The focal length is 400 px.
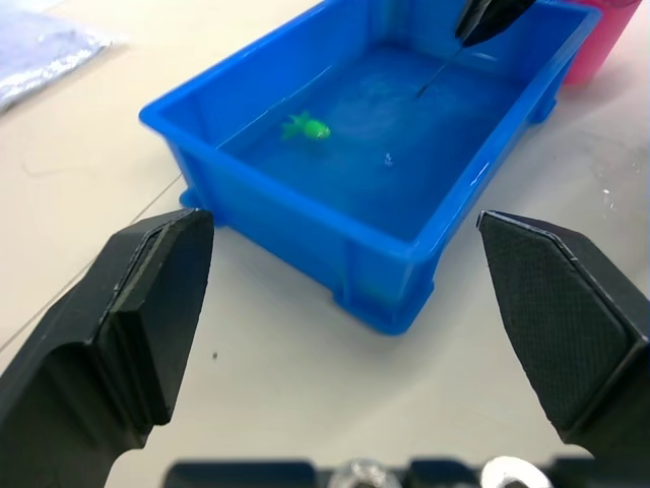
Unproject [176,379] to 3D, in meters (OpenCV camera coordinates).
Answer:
(-0.027, 0.025, 0.072)

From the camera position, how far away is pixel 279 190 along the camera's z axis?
19.2 centimetres

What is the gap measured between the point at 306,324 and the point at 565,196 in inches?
8.31

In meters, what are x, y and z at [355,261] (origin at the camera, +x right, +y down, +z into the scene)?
(0.016, 0.009, 0.196)

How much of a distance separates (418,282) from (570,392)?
0.144 m

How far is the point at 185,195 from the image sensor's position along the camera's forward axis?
0.911 feet

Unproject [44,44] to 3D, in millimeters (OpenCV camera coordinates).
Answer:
(-315, -225, 443)

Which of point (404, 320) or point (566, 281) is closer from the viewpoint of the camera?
point (566, 281)

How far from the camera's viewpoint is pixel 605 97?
0.353 m

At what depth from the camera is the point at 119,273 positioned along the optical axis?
0.206 ft

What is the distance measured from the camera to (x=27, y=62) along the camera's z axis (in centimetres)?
42.0

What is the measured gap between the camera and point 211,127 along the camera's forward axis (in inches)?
10.68

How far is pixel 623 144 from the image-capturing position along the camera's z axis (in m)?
0.313

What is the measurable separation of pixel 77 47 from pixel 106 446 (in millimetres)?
511

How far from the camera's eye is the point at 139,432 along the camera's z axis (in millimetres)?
66

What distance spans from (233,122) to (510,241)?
24.0 cm

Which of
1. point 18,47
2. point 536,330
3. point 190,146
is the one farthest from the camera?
point 18,47

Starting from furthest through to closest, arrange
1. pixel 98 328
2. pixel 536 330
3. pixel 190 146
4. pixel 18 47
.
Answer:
pixel 18 47 > pixel 190 146 > pixel 536 330 > pixel 98 328

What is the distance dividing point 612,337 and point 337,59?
13.26 inches

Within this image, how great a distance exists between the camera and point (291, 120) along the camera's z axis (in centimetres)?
32.0

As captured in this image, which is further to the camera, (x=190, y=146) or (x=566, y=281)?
(x=190, y=146)

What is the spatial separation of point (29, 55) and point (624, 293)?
561 millimetres

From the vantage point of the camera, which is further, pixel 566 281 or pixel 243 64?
pixel 243 64
